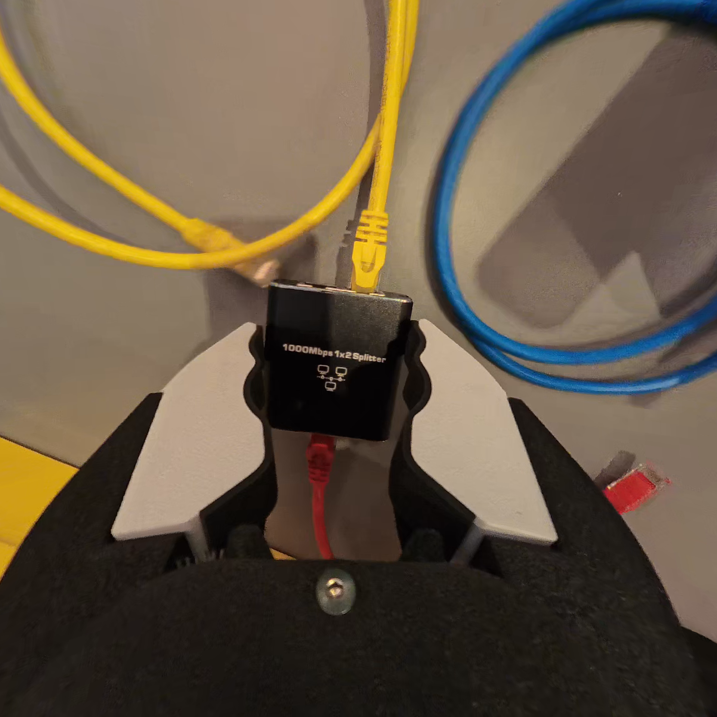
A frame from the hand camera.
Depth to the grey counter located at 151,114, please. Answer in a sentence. That's 12.9cm.
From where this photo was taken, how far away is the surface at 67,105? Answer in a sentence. Its depth is about 12.7cm.
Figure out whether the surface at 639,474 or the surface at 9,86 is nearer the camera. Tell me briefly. the surface at 9,86
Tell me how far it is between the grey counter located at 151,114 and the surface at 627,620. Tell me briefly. Somewhere around 19.6cm.
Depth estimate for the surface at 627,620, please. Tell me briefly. About 5.4cm from the camera.
